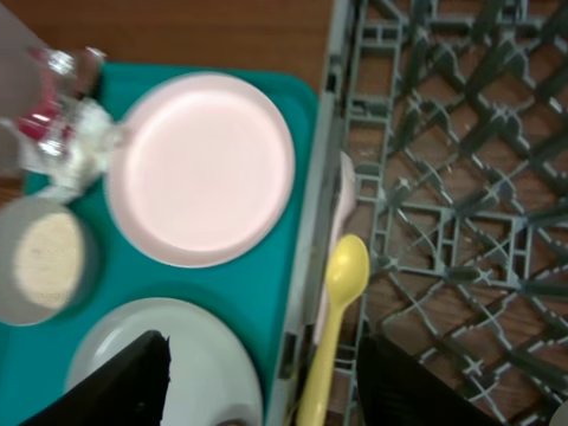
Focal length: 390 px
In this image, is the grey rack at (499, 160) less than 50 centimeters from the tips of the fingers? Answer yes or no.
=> Yes.
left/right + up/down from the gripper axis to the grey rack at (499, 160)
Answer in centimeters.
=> Right 19.5 centimeters; down 2.1 centimeters.
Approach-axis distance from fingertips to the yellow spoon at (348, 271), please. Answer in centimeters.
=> 16.9 centimeters.
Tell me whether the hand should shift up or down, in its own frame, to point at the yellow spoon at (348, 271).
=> Down.
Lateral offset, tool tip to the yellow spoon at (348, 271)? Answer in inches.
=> Right 2.5 inches.
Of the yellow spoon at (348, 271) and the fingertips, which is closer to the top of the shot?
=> The yellow spoon at (348, 271).
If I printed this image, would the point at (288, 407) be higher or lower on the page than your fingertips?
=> Lower.
